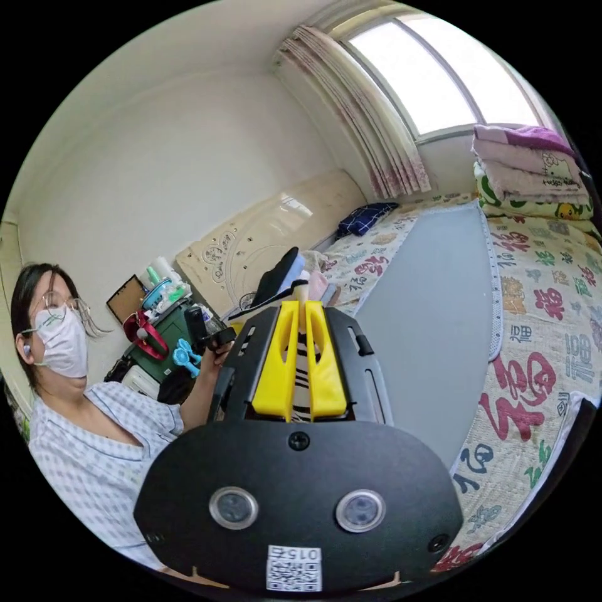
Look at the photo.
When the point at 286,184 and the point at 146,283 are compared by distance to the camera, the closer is the point at 146,283.
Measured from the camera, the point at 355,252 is 1.79 meters away.
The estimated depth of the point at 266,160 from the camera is 2.05 meters.
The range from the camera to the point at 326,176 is 2.52 meters.
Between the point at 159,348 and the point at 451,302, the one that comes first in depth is the point at 451,302.
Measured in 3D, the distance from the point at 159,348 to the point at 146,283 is 0.79 meters.
